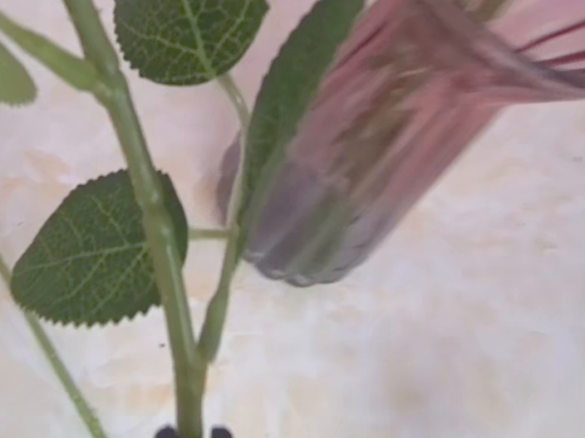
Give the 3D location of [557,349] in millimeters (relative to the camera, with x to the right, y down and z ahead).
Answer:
(166, 75, 416)

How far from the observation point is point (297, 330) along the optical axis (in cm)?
34.6

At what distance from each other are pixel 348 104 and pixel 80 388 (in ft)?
0.623

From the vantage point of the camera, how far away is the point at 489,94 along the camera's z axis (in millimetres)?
194

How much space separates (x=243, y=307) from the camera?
336 mm

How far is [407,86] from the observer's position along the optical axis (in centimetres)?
21.2

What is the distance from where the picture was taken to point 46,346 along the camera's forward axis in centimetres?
28.0

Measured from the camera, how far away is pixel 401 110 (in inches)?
8.71

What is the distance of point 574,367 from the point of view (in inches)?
16.37

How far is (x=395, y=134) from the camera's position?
23.1 cm

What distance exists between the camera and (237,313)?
33.3 cm

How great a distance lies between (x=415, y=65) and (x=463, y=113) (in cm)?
2.6

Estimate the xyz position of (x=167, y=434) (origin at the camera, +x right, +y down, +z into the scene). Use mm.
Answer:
(-21, 32, 93)

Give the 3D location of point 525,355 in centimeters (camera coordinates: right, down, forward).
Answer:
(14.2, 7.7, 40.4)
